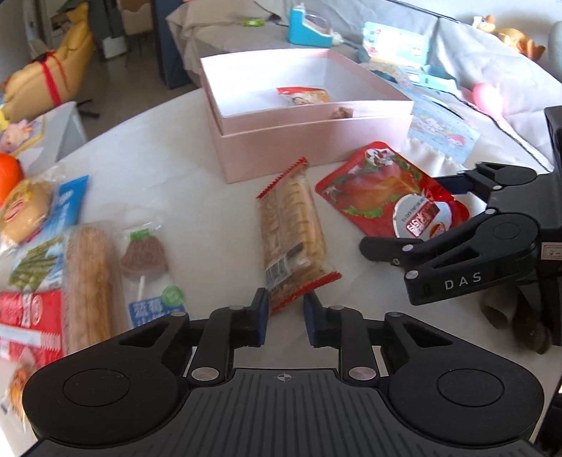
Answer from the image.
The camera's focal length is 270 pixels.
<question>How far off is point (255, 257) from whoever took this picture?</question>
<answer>around 18.7cm</answer>
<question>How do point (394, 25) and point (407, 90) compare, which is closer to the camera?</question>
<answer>point (407, 90)</answer>
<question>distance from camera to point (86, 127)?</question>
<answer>around 133.8cm</answer>
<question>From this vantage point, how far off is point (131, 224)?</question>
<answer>around 20.2cm</answer>
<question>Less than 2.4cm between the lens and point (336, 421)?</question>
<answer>no</answer>
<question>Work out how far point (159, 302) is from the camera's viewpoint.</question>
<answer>around 15.7cm</answer>
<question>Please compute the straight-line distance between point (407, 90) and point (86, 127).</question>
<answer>around 182.6cm</answer>
